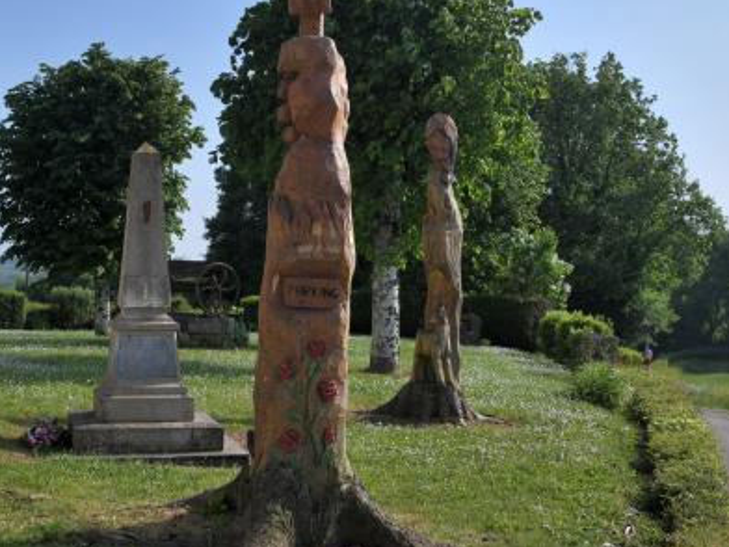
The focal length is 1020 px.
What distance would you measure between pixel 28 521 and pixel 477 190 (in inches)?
679

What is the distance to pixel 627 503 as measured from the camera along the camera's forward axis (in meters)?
11.8

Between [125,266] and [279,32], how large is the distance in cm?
1098

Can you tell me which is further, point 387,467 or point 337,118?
point 387,467

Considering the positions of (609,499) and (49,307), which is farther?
(49,307)

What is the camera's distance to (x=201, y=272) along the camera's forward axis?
96.1 feet

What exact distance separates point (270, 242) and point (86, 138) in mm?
23938

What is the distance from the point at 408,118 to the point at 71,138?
1317 centimetres

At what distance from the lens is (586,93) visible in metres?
50.8

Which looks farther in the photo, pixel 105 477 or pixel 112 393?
pixel 112 393

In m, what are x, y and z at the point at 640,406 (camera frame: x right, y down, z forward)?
(5.01, 2.40, 19.05)

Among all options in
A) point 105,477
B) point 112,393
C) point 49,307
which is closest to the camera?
point 105,477

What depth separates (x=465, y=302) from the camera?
41467mm

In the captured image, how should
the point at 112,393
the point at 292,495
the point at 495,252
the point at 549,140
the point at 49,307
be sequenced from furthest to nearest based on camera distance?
the point at 549,140
the point at 49,307
the point at 495,252
the point at 112,393
the point at 292,495

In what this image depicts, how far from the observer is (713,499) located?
11553 millimetres

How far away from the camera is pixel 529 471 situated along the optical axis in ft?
41.5

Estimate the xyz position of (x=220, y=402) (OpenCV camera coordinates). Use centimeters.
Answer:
(-235, 210, 1666)

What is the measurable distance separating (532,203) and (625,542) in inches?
1252

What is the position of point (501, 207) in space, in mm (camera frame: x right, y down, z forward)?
(5290, -2588, 39958)

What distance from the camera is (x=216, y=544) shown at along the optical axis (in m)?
7.73

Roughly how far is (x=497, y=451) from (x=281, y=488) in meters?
6.57

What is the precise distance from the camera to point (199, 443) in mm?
12426

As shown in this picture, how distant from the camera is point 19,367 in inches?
790
